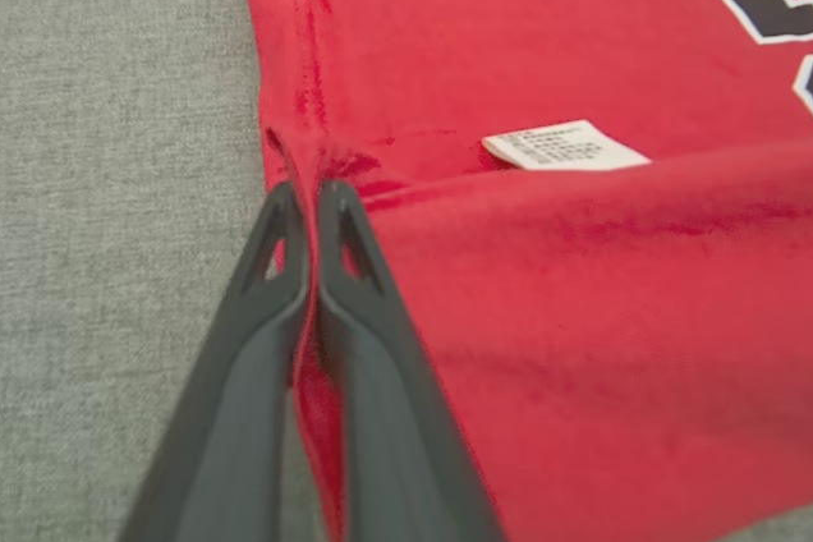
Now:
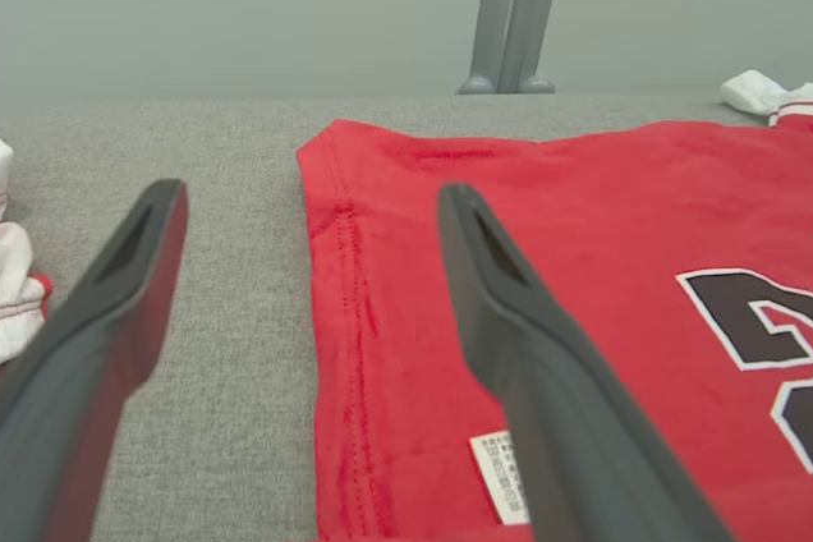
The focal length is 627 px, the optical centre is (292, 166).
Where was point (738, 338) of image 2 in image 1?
[754, 11]
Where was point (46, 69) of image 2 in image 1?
out of view
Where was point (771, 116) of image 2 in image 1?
out of view
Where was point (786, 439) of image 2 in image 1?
[810, 110]
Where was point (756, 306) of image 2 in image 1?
out of view
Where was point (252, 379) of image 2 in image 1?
[176, 82]
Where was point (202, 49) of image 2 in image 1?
out of view
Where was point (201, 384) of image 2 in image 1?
[110, 91]
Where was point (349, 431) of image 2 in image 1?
[302, 123]
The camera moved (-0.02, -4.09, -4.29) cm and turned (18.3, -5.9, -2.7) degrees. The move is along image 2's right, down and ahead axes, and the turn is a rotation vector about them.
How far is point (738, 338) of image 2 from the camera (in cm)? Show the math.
Same point in image 1: (754, 11)
Lens distortion: small
Without the rotation = (754, 11) rotated by (-18.3, 5.9, 2.7) degrees = (852, 235)
Disparity in x = 852 - 738 = 114 px
Pixels from centre = 852 - 292 = 560 px
Depth = (focal length · move right - pixels from centre · move ahead) / disparity = (627 · (-0.02) - 560 · (-4.29)) / 114 = (-12.54 - (-2402.4)) / 114 = 2389.86 / 114 = 21.0 cm
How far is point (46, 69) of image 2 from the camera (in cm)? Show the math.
Same point in image 1: out of view, so can't triangulate
Depth ≈ 69.9 cm
